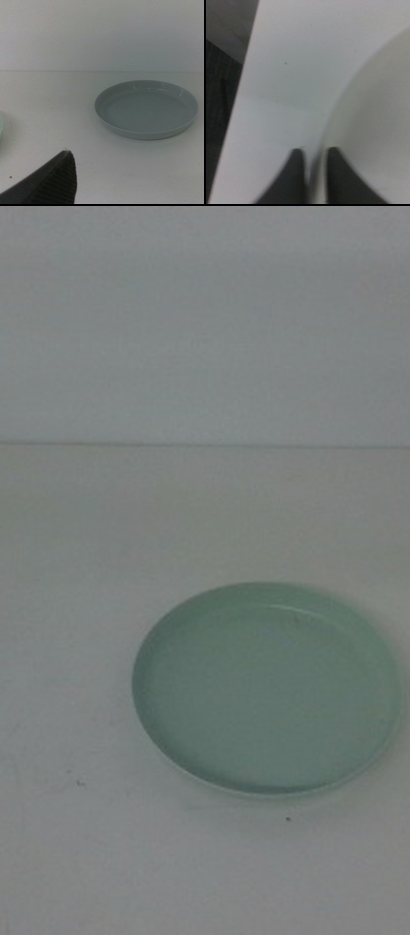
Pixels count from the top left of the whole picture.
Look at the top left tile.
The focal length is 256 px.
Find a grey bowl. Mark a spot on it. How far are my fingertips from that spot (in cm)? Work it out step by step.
Where the fingertips would meet: at (155, 169), depth ~ 11.9 cm
Grey bowl: at (146, 109), depth ~ 48.2 cm
Ahead = object depth - fingertip depth = 48.2 - 11.9 = 36.3 cm
Right of the fingertips ~ 0.4 cm
Down from the fingertips ~ -1.7 cm
Straight-line distance = sqrt(ahead**2 + right**2 + down**2) = sqrt(36.3**2 + 0.4**2 + (-1.7)**2) = 36.3 cm
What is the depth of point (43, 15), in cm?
57.9
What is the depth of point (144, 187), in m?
0.33
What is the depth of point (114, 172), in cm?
34.7
